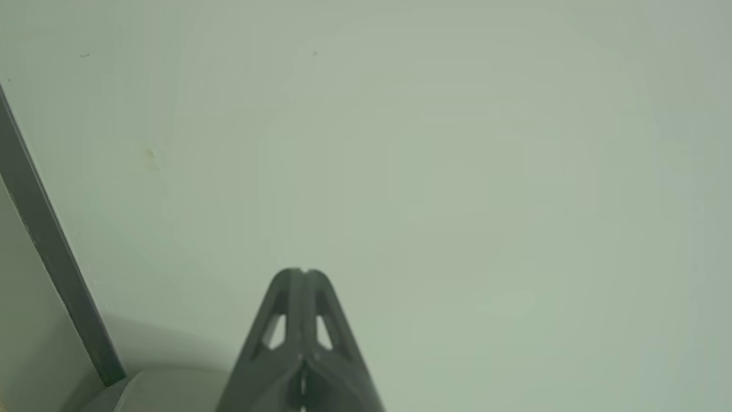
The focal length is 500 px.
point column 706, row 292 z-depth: 0.637 metres
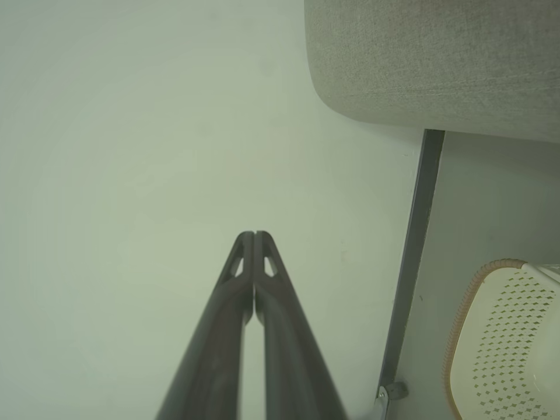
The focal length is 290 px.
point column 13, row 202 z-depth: 0.488 metres
